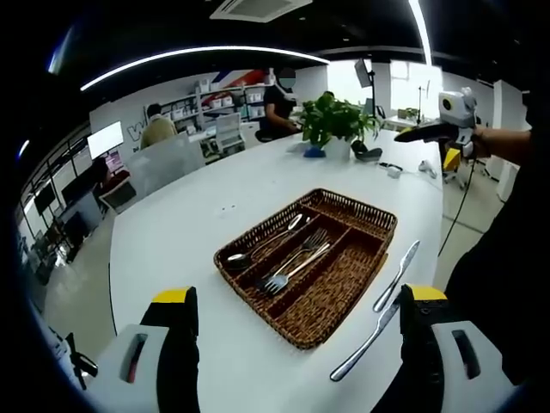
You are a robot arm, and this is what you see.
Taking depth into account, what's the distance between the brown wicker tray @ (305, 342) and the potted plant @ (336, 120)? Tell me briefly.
Approximately 77.8 centimeters.

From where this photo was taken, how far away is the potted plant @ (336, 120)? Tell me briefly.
The camera is 70.2 centimeters from the potted plant @ (336, 120).

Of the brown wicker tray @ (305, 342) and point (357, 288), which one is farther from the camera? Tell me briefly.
Point (357, 288), I'd say.

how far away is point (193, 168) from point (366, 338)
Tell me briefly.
It comes to 121.8 centimeters.

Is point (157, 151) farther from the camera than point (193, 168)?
no

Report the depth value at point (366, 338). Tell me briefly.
22.1 centimeters, roughly.

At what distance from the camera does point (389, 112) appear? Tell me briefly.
Around 421.8 centimeters.

